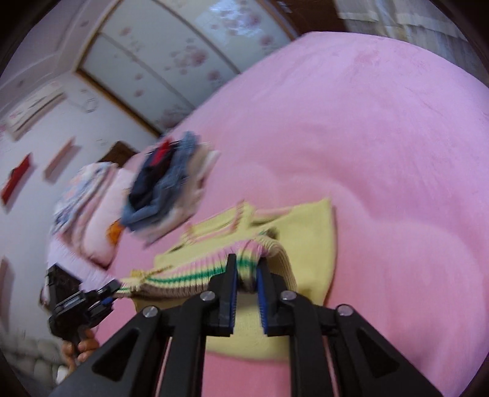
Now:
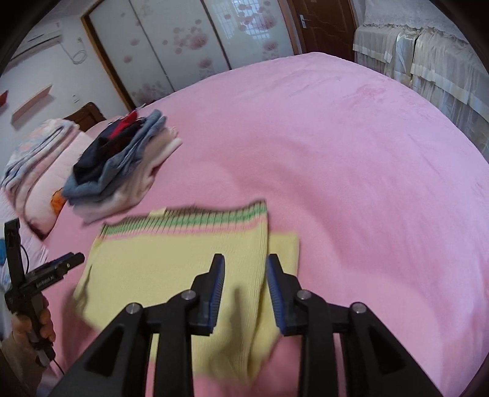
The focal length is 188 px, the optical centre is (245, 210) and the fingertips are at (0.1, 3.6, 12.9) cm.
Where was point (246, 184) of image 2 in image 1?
[282, 172]
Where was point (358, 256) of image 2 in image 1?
[383, 206]
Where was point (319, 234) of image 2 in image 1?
[347, 194]
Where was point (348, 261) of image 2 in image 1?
[375, 212]
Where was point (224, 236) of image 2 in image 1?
[273, 220]
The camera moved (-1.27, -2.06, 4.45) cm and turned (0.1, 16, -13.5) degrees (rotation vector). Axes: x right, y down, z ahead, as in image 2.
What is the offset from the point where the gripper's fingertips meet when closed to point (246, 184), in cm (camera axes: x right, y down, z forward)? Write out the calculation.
Same point in image 1: (282, 172)
Lens distortion: too large to triangulate
Estimated depth: about 26.2 cm
Right of the camera = (x - centre x) * depth / focal length = (246 - 245) * 26.2 / 188 = 0.1 cm
Down from the camera = (y - centre y) * depth / focal length = (184 - 210) * 26.2 / 188 = -3.6 cm
Offset = (right, down, depth) - fingertips = (0.1, -3.6, 26.2) - (0.1, 3.6, 12.9) = (0.0, -7.2, 13.3) cm
Between the fingers? no
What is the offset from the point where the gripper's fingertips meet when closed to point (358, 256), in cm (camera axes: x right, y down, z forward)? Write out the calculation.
Same point in image 1: (383, 206)
Lens distortion: too large to triangulate
Estimated depth: about 15.3 cm
Right of the camera: about 10.9 cm
Down from the camera: about 4.5 cm
Offset = (right, down, depth) - fingertips = (10.9, 4.5, 15.3) - (0.1, 3.6, 12.9) = (10.8, 0.9, 2.4) cm
Between the fingers? no
